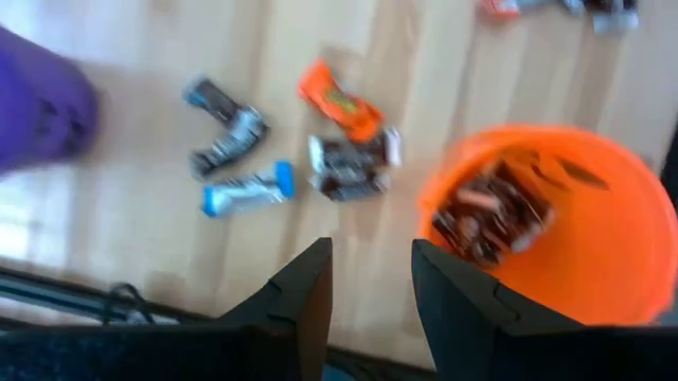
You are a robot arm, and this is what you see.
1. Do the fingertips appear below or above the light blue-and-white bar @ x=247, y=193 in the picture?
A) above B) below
B
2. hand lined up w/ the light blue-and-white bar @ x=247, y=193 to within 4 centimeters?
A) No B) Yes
A
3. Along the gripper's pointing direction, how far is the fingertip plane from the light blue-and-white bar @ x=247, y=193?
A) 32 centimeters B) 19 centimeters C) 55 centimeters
B
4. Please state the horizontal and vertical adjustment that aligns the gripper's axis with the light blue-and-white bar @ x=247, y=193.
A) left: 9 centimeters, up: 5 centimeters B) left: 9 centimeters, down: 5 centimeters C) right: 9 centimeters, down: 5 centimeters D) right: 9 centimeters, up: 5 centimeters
B
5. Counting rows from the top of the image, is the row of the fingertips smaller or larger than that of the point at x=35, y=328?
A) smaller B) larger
A
